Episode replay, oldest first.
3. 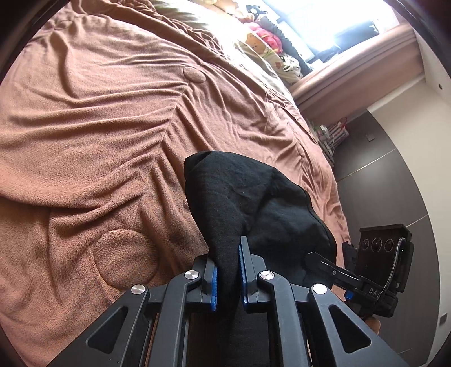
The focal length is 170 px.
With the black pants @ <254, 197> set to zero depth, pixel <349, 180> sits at fifty inches.
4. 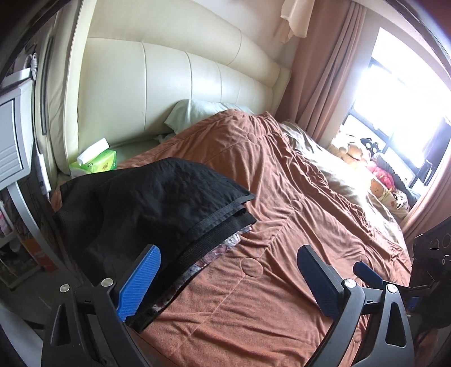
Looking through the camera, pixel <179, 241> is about seven inches away.
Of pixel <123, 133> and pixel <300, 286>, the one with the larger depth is pixel <123, 133>.
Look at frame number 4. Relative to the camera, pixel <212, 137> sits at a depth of twenty-two inches.
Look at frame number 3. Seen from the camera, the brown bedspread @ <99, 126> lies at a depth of five inches.
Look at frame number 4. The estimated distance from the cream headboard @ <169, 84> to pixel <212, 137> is ten inches.
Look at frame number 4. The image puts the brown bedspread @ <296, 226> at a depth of twenty-two inches.
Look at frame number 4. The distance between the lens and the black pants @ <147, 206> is eight inches.
